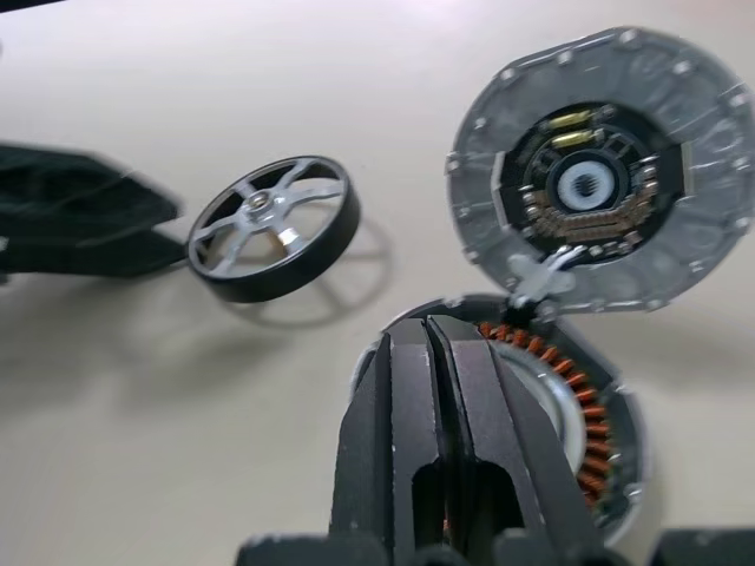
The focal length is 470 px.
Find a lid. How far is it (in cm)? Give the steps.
Location: (598, 165)
Endpoints: (596, 34), (606, 311)
Size in the image = sqrt((606 - 596)^2 + (311 - 34)^2) = 277 px
Real size ≈ 8.5 cm
Depth = focal length * real size / size in the image = 470 * 8.5 / 277 = 14.4 cm
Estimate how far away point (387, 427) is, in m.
0.07
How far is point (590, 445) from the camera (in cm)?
14.2
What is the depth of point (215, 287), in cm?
19.4
